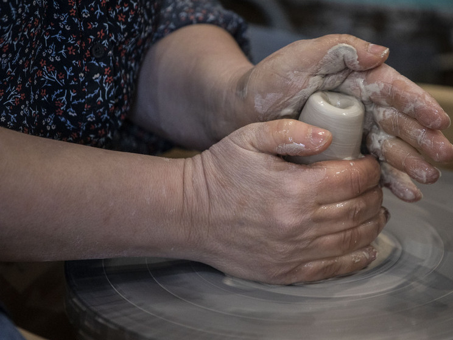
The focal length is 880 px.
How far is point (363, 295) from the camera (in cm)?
57.1
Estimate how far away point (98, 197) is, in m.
0.544
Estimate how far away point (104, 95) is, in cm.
65.8
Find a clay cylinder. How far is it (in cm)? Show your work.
Pixel: (335, 122)
Edge pixels: (330, 91), (340, 159)
Apparent size = √((340 − 330)² + (159 − 91)²) = 69 px
Real size ≈ 4.6 cm
Distance from the camera = focal length × real size / apparent size = 880 × 4.6 / 69 = 58.7 cm
